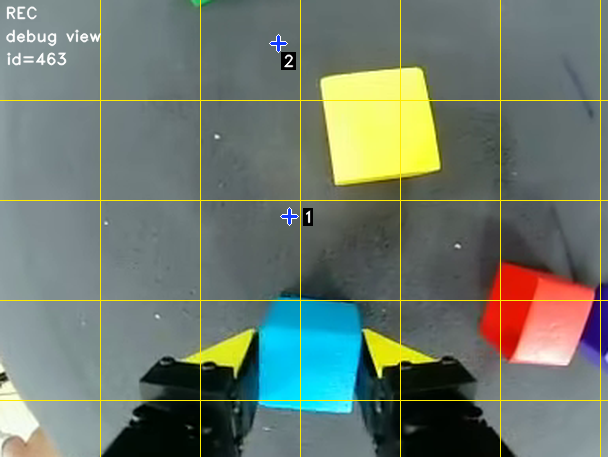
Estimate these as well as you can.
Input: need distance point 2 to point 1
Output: Approx. 7cm
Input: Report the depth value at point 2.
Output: Approx. 11cm
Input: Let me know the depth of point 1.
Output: Approx. 12cm
